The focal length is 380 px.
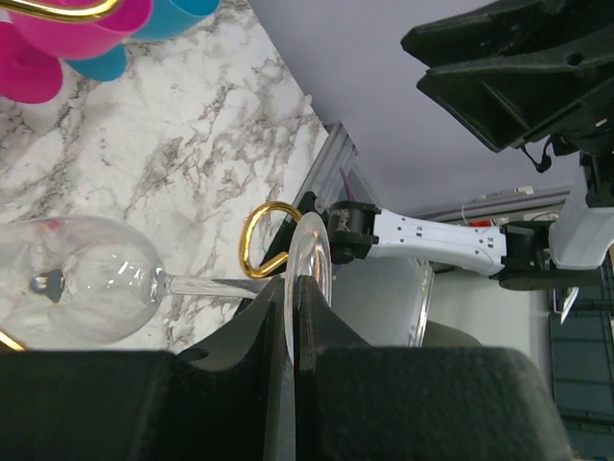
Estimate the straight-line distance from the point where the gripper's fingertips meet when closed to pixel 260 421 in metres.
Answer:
0.091

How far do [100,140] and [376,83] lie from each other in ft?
1.628

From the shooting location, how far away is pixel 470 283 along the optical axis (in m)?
2.679

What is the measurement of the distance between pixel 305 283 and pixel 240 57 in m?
0.561

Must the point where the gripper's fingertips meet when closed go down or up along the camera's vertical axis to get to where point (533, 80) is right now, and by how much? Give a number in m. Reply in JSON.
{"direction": "up", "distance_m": 0.109}

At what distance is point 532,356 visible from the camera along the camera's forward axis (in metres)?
2.155

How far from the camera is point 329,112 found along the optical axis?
789mm

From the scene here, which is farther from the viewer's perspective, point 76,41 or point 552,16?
point 76,41

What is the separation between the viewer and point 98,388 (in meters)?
0.031

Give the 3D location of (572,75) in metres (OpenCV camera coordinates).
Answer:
(0.149, -0.091, 0.211)

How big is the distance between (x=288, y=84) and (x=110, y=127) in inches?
14.29

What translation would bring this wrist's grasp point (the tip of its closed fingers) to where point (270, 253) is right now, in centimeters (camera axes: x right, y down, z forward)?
(-5.6, 0.9, 44.0)

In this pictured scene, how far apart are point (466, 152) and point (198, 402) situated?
80.2 centimetres

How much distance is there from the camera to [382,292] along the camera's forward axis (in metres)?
0.864

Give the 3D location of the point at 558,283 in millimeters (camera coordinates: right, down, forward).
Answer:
(349, 68, 523)

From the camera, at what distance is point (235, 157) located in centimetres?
55.9

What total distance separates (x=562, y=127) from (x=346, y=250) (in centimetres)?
33.1

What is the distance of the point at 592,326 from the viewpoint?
2082 millimetres

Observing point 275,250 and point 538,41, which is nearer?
point 538,41

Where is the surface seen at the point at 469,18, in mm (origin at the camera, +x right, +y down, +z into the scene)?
(96, -131, 225)

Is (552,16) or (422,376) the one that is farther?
(552,16)

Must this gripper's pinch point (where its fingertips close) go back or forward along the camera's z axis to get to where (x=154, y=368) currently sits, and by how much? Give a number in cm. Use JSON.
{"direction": "back", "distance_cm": 11.7}

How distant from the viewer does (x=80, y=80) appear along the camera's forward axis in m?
0.394

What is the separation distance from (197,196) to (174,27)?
214 mm

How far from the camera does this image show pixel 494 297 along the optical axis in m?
2.514

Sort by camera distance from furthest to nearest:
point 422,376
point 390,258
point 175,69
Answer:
point 390,258, point 175,69, point 422,376

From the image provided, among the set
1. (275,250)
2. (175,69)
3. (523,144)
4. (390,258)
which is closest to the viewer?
(523,144)
